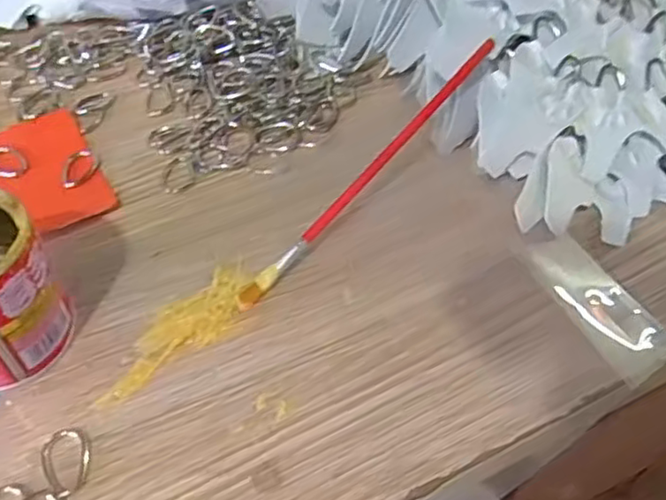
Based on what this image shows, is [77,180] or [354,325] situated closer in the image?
[354,325]

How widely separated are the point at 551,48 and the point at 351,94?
0.128m

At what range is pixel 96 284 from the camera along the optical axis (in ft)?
1.097

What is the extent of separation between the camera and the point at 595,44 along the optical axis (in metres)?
0.362

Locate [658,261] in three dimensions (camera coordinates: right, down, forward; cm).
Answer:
(17.3, 0.6, 34.9)

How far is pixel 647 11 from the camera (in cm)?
37.5

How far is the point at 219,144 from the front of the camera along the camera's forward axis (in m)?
0.396

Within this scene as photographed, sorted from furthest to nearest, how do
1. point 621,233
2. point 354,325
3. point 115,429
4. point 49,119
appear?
1. point 49,119
2. point 621,233
3. point 354,325
4. point 115,429

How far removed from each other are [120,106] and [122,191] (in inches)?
2.98

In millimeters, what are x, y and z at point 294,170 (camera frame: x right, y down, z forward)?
(-23, -47, 386)

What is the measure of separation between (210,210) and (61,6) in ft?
0.717

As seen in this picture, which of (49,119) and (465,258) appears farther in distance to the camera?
(49,119)

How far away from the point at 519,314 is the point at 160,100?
26.1cm

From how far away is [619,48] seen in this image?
1.197 feet

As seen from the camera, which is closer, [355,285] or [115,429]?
[115,429]

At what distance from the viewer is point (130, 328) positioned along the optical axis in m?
0.318

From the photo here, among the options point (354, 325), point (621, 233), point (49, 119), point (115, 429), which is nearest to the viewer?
point (115, 429)

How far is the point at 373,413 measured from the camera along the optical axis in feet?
0.957

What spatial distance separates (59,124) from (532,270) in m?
0.296

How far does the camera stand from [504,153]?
0.345m

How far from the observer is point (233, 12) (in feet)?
1.482

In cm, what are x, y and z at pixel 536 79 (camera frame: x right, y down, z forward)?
(10.9, -9.1, 35.1)

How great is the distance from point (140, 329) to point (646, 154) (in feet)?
0.953
